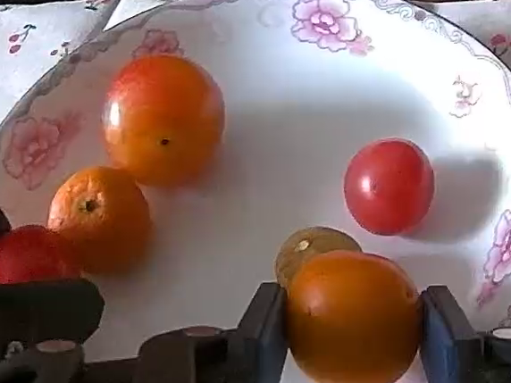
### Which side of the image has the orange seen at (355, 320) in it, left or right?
right

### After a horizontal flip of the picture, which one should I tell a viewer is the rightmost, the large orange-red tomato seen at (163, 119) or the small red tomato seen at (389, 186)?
the large orange-red tomato

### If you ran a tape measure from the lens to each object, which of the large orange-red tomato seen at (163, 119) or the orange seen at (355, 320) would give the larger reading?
the large orange-red tomato

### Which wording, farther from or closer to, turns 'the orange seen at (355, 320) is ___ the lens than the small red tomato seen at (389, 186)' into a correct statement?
closer to

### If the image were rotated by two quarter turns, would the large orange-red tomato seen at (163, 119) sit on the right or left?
right

